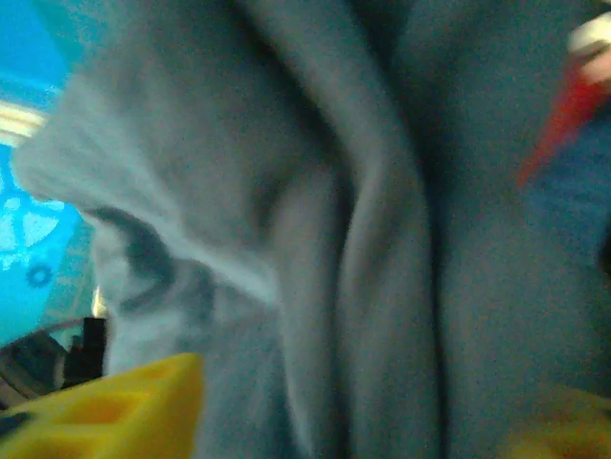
Looking at this photo, what's the depth of the surface at <163, 371>? Tell me briefly.
Around 8.1 cm.

Looking at this photo, what's the depth of the surface at <0, 351>? Tell me briefly.
Around 26.9 cm.

Looking at this photo, what's the depth of the surface at <34, 368>? Tell me briefly.
Around 27.1 cm.

Looking at this photo, what's the depth of the surface at <147, 416>? Tell me briefly.
Around 6.6 cm.

